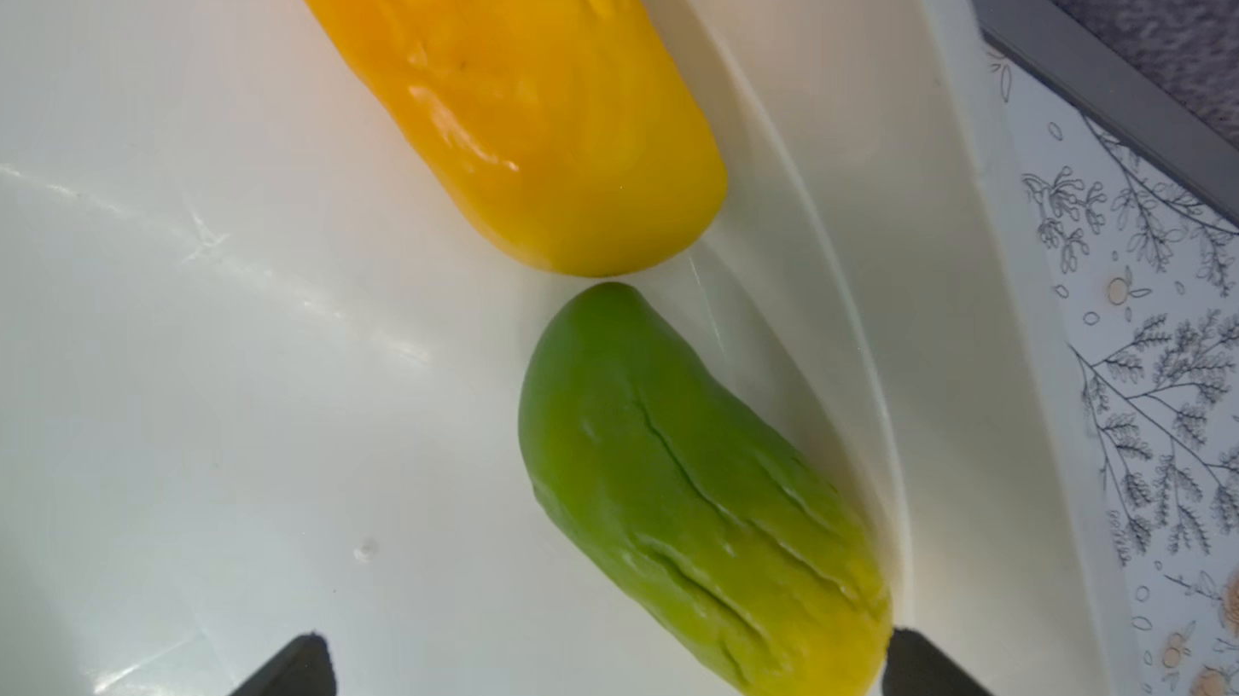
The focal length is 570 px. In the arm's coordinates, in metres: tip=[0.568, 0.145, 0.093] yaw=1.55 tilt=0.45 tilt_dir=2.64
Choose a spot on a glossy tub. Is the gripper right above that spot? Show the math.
Glossy tub: at (38, 267)
Spot straight below the gripper: (550, 517)
Offset right in the image: about -0.116 m
Offset up in the image: about 0.063 m
Image right, in the arm's axes = (cos(yaw), sin(yaw)) = (cos(1.55), sin(1.55)) = (0.021, 1.000)
Image up, in the arm's axes = (-sin(yaw), cos(yaw)) = (-1.000, 0.021)
Move = offset right * image right + offset up * image up = -0.116 * (0.021, 1.000) + 0.063 * (-1.000, 0.021) = (-0.065, -0.115) m
New position = tip + move = (0.568, 0.145) + (-0.065, -0.115) = (0.503, 0.030) m
Distance to move = sqrt((-0.065)^2 + (-0.115)^2) = 0.132 m
Lined up (within 0.02 m)? 0.132 >= 0.02, so no
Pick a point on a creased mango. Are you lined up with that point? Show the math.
Creased mango: at (695, 523)
Spot straight below the gripper: (550, 517)
Offset right in the image: about 0.025 m
Offset up in the image: about 0.014 m
Image right, in the arm's axes = (cos(yaw), sin(yaw)) = (cos(1.55), sin(1.55)) = (0.021, 1.000)
Image up, in the arm's axes = (-sin(yaw), cos(yaw)) = (-1.000, 0.021)
Move = offset right * image right + offset up * image up = 0.025 * (0.021, 1.000) + 0.014 * (-1.000, 0.021) = (-0.013, 0.025) m
New position = tip + move = (0.568, 0.145) + (-0.013, 0.025) = (0.555, 0.170) m
Distance to move = sqrt((-0.013)^2 + 0.025^2) = 0.028 m
Lined up (within 0.02 m)? 0.028 >= 0.02, so no
